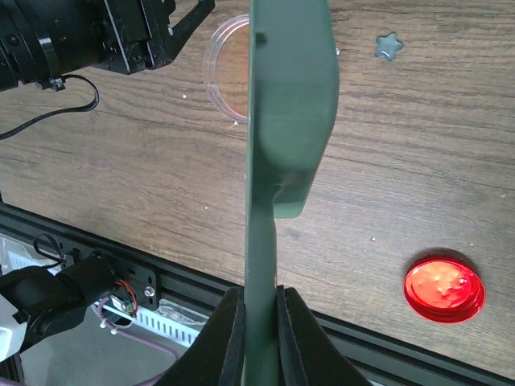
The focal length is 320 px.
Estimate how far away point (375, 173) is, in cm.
28.9
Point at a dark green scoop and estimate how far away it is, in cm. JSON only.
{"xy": [286, 96], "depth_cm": 8.1}
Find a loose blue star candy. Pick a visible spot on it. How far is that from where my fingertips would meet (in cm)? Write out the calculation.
Where the fingertips would meet: at (261, 306), depth: about 9.5 cm
Loose blue star candy: at (389, 46), depth: about 25.6 cm
Ahead = object depth - fingertip depth = 25.6 - 9.5 = 16.1 cm
Right of the fingertips: about 10.8 cm
Down from the fingertips: about -15.5 cm
Distance = sqrt(ahead^2 + right^2 + down^2) = sqrt(16.1^2 + 10.8^2 + (-15.5)^2) = 24.8 cm
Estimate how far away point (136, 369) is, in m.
0.524
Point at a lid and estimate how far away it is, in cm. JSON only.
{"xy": [445, 287], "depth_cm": 29.0}
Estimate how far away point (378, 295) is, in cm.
32.0
